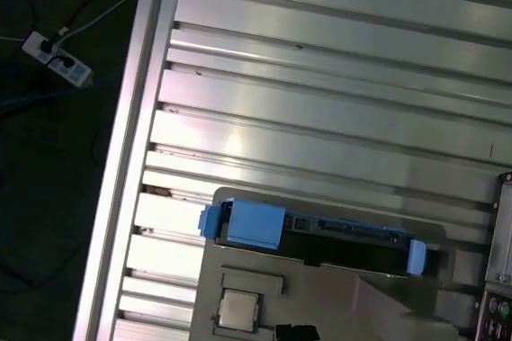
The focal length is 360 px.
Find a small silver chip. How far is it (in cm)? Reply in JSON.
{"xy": [239, 306], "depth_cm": 31.6}
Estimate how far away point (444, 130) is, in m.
0.340
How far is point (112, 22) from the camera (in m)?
1.189
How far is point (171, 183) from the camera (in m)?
0.338
